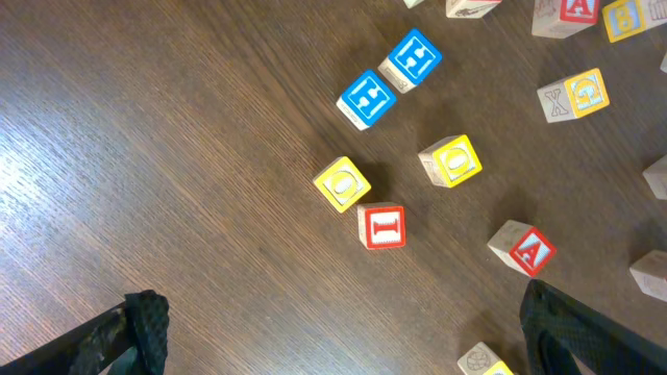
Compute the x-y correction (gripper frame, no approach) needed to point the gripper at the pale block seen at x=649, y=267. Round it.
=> Right by 11 in, down by 5 in.
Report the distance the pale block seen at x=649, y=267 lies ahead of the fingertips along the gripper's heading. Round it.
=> 6 in.
